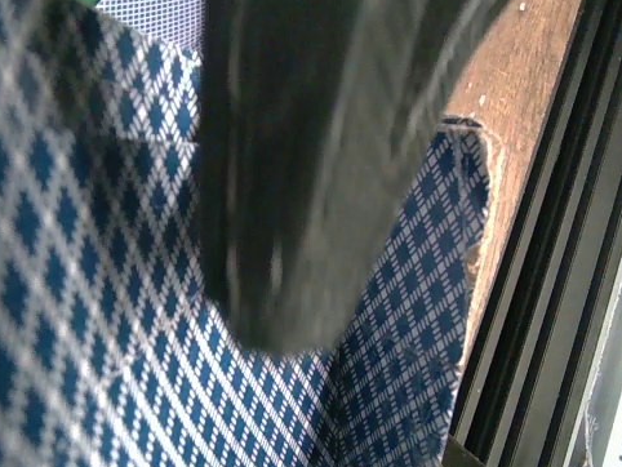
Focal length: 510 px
Q: How much distance separates the camera from the point at <515, 293> in centimetres? Round it.
A: The estimated depth of the point at <515, 293> from the camera is 38 cm.
Q: Distance of the point at <561, 7> from the lens in centimetres? Round it.
A: The point at <561, 7> is at a depth of 43 cm.
Q: how far is it the point at <607, 336> to the point at <561, 7>
(in centimetres) Round it.
A: The point at <607, 336> and the point at <561, 7> sit about 27 cm from each other.
Q: Which is closer to where the photo was taken from, the point at <441, 227> or the point at <605, 35>?
A: In this photo, of the point at <441, 227> and the point at <605, 35>, the one closer to the camera is the point at <441, 227>.
Q: quick check: the point at <607, 336> or the point at <390, 447> closer to cam?
A: Of the point at <390, 447> and the point at <607, 336>, the one nearer the lens is the point at <390, 447>.
